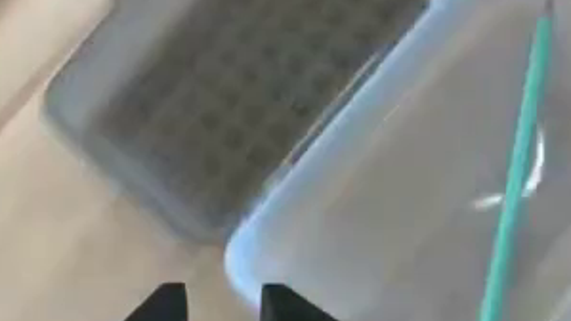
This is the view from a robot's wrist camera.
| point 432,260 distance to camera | 29.9 cm. |
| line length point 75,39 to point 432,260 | 24.1 cm. |
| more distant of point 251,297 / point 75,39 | Point 75,39. |
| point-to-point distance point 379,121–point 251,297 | 11.0 cm. |
